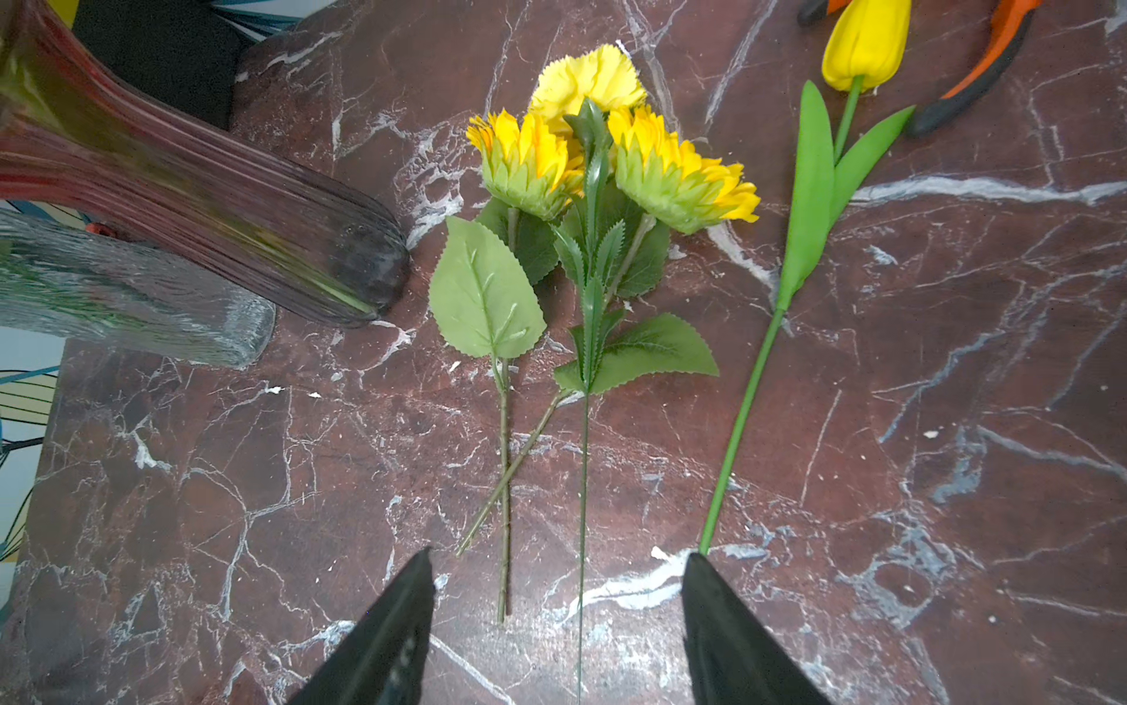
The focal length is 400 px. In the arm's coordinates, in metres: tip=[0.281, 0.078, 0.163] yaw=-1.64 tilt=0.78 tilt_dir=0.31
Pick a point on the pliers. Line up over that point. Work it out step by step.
Pliers: pixel (976, 80)
Where the gripper would land: (644, 503)
Gap right in the picture ≈ 0.177 m
Gap up in the picture ≈ 0.198 m
Picture right, in the arm's axes = (cos(yaw), sin(yaw)) = (cos(-1.64), sin(-1.64)) = (-0.069, -0.998)
Picture up, in the arm's axes = (-sin(yaw), cos(yaw)) = (0.998, -0.069)
Move = gap right × picture right + gap up × picture up = 0.177 × (-0.069, -0.998) + 0.198 × (0.998, -0.069) = (0.185, -0.190) m
New position = tip + move = (0.281, 0.078) + (0.185, -0.190) = (0.466, -0.112) m
Length of the move = √(0.185² + (-0.190)²) = 0.265 m
Lined up before the move (within 0.02 m)? 0.265 ≥ 0.02, so no
